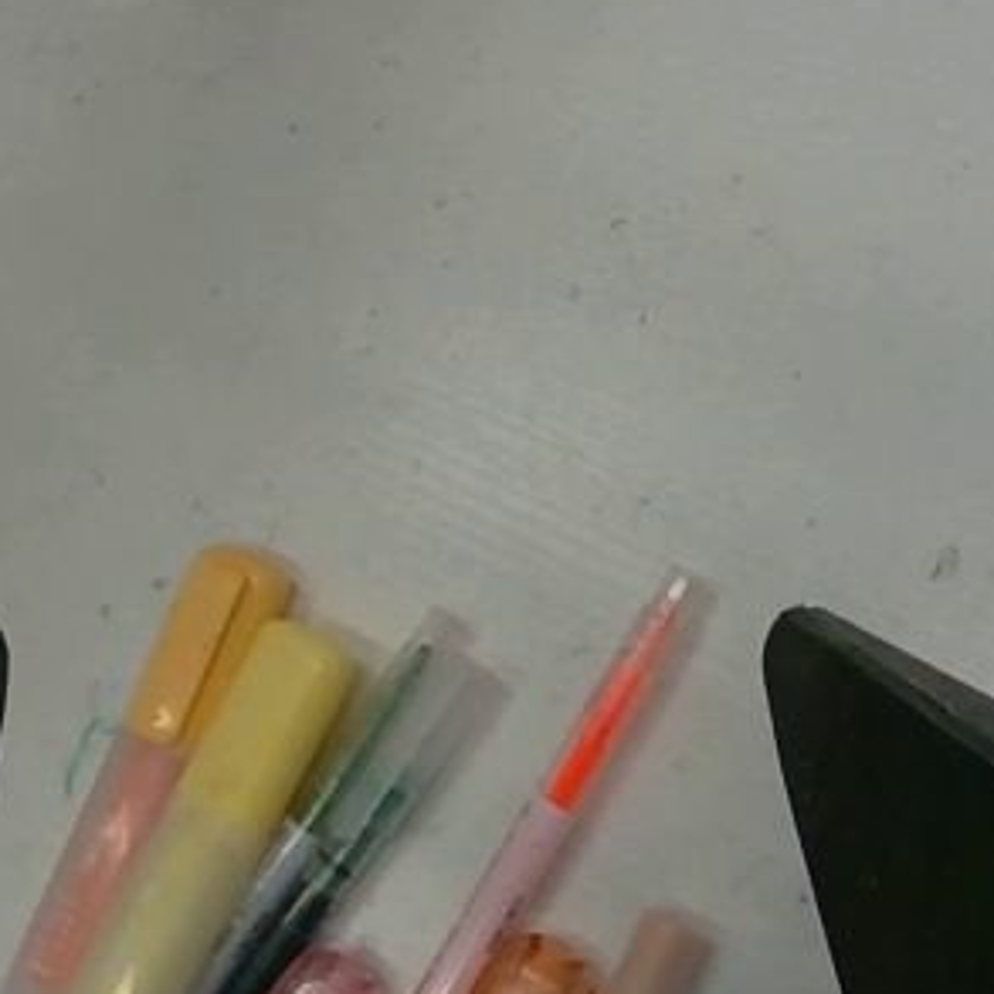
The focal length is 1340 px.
Q: Would cropping away the right half of the photo leave the stubby translucent yellow cap at pixel (235,585) in it?
A: yes
Q: Is the stubby translucent yellow cap at pixel (235,585) closer to the image's right edge than to its left edge?
A: no
